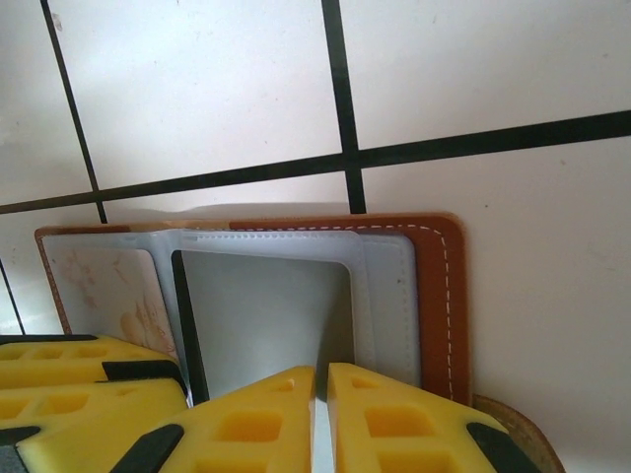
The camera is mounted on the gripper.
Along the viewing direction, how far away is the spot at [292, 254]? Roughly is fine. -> Approximately 9 cm.
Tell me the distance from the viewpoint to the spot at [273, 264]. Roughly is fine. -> Approximately 9 cm.
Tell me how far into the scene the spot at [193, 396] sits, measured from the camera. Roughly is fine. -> That's 12 cm.
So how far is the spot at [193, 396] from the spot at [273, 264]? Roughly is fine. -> About 6 cm apart.
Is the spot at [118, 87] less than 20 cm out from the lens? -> Yes.
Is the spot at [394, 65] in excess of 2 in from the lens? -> Yes.
